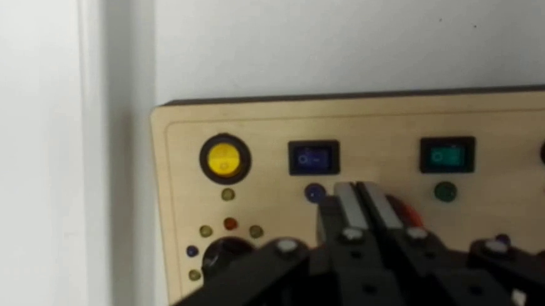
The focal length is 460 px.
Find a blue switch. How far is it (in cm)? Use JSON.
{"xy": [313, 158], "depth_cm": 19.0}
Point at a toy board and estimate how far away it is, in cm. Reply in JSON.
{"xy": [380, 154], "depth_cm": 18.7}
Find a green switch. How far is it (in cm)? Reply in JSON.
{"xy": [447, 154], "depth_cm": 18.3}
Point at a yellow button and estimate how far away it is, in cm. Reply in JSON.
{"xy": [225, 160], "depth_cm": 19.5}
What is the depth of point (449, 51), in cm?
20.3
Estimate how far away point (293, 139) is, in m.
0.191
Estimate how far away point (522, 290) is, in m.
0.114
